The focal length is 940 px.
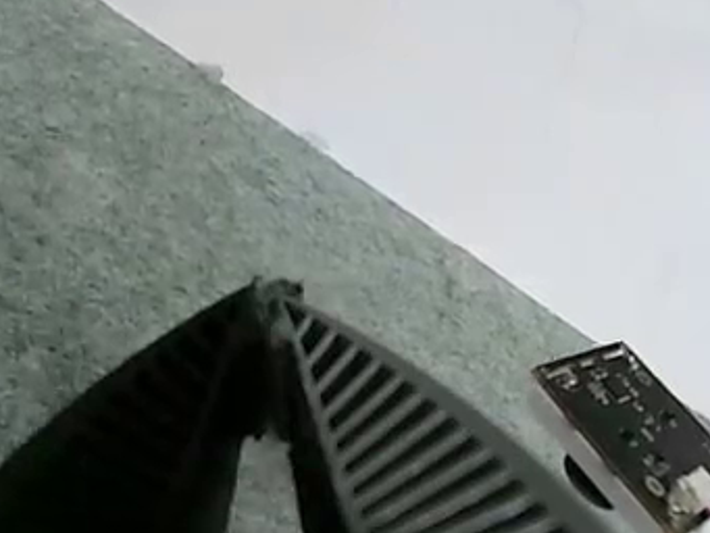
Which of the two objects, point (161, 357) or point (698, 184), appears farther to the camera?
point (698, 184)

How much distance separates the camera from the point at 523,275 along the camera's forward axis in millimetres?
515

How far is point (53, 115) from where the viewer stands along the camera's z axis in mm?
355

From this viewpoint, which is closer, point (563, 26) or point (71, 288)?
point (71, 288)

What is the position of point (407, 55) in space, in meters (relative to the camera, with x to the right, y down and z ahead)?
(0.026, -0.103, 0.452)

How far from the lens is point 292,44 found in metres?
0.452

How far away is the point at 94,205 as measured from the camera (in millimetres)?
336

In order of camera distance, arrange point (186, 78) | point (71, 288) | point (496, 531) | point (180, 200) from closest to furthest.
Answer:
point (496, 531) → point (71, 288) → point (180, 200) → point (186, 78)

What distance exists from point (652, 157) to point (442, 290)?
0.416 feet

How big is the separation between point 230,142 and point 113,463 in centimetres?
33.8

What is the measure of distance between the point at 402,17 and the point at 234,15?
0.268 ft

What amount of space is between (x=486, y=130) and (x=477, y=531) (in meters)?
0.396

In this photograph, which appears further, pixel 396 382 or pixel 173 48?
pixel 173 48

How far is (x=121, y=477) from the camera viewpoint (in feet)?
0.317

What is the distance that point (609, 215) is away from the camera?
0.493m

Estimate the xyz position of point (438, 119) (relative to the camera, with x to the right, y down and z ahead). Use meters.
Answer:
(0.042, -0.074, 0.469)

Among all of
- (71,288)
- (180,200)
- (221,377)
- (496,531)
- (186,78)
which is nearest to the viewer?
(496,531)

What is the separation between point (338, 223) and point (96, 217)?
13.6 cm

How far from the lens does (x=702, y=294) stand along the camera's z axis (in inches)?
20.32

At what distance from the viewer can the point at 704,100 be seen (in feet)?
1.498

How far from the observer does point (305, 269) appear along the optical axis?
1.302 feet

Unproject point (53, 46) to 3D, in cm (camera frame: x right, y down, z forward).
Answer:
(-12.7, -9.2, 38.6)

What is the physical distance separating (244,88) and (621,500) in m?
0.319
